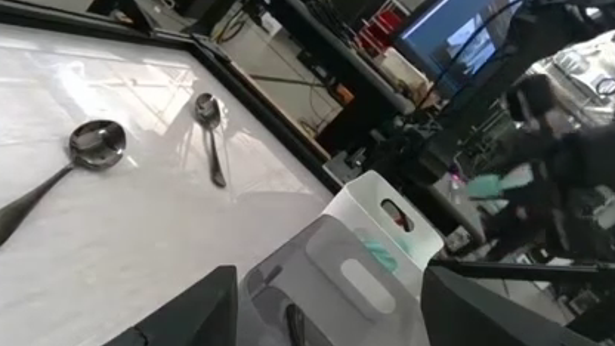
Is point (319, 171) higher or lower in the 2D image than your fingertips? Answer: Higher.
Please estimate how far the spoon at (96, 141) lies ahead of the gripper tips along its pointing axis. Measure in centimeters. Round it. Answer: 26 centimeters.
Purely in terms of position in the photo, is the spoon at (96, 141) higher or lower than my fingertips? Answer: Higher.
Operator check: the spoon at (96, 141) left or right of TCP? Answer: Left.
